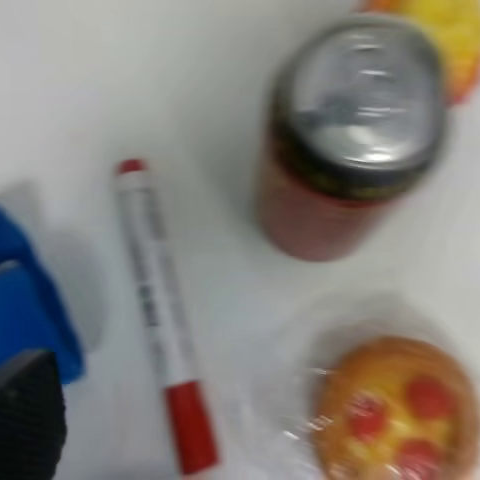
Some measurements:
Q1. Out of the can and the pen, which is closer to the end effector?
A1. can

